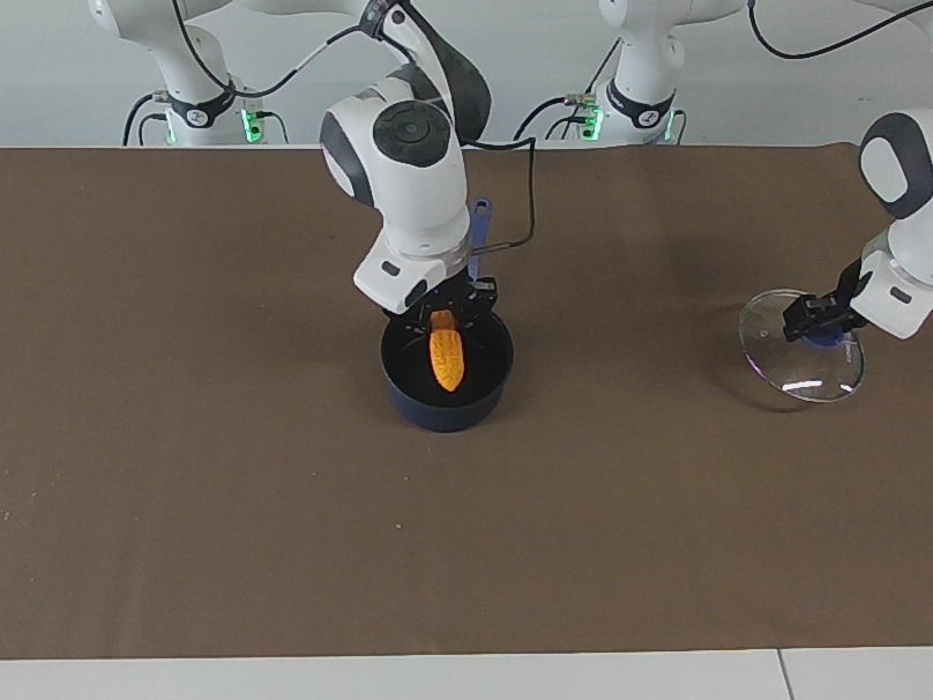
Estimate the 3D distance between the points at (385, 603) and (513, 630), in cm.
14.7
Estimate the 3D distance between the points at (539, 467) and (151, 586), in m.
0.484
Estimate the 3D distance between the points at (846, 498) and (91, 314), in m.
1.050
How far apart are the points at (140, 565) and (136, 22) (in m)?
0.782
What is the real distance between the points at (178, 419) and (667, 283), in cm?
73.2
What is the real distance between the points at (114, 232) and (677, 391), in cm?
88.1
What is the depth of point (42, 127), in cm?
197.3
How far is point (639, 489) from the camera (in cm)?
89.6
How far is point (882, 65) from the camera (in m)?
1.929
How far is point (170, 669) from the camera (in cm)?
77.0
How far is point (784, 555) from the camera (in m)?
0.848
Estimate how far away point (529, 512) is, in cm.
87.6
